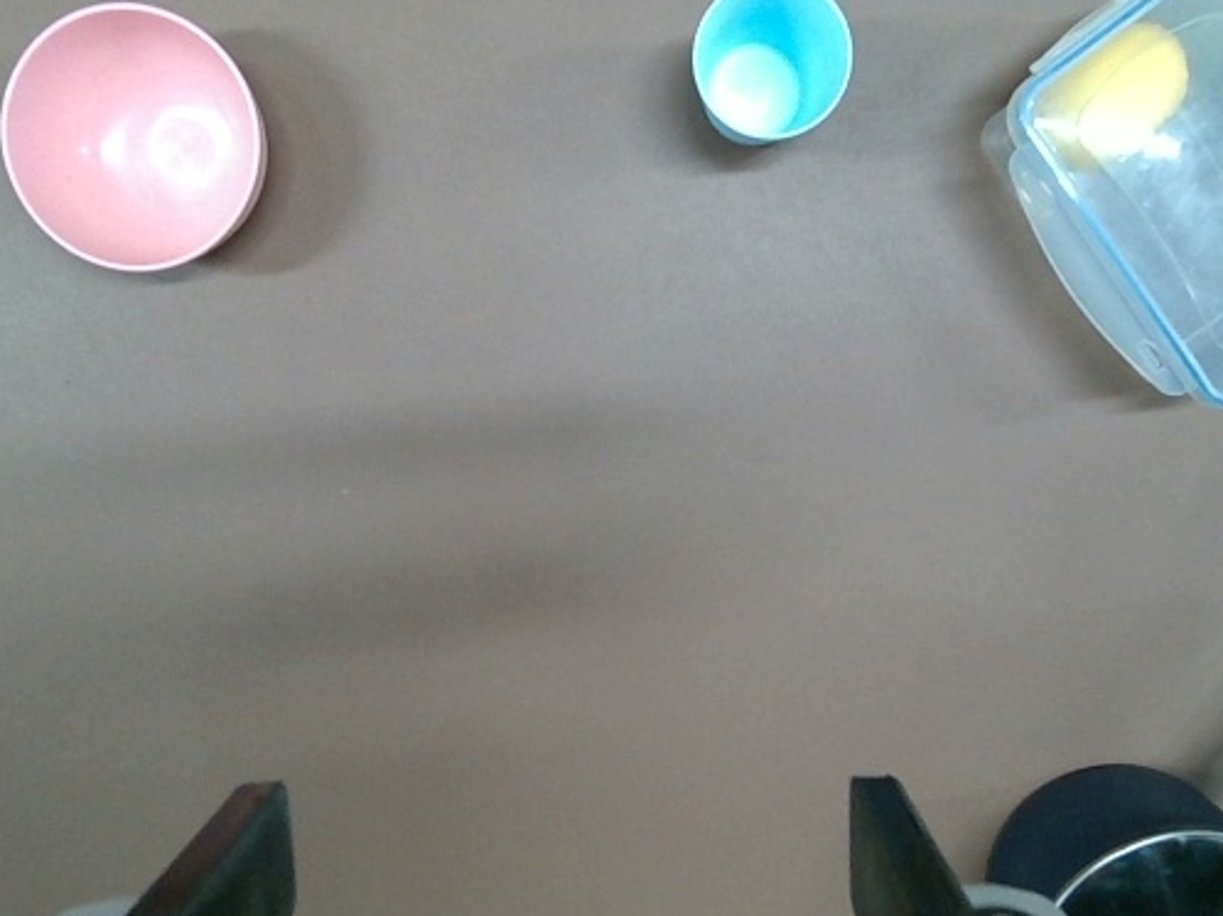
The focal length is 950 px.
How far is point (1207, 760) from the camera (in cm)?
59.2
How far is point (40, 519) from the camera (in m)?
0.581
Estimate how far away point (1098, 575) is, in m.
0.576
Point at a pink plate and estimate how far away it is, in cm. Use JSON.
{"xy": [131, 133], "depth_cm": 53.8}
